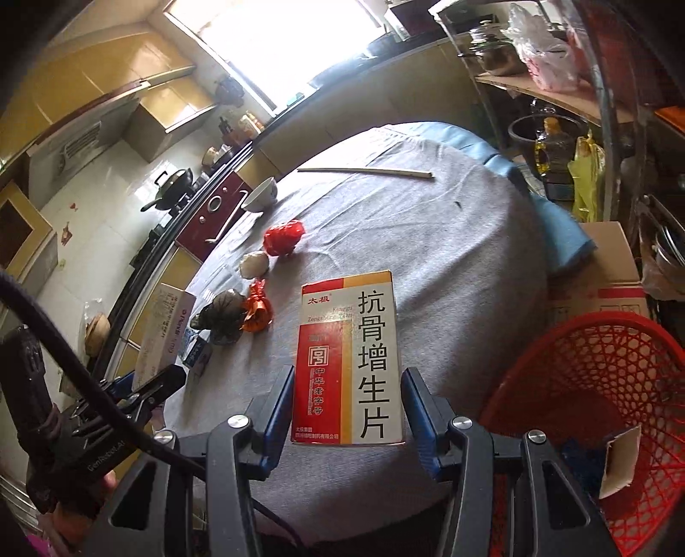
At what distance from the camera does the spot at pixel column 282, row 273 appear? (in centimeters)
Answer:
39.2 cm
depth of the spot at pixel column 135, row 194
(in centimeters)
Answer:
115.1 cm
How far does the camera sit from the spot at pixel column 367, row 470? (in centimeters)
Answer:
15.9 cm
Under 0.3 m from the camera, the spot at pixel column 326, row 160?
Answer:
no
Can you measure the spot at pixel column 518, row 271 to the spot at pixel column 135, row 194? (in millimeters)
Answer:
1871 mm
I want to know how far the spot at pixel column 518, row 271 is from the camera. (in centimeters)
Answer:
17.7 cm
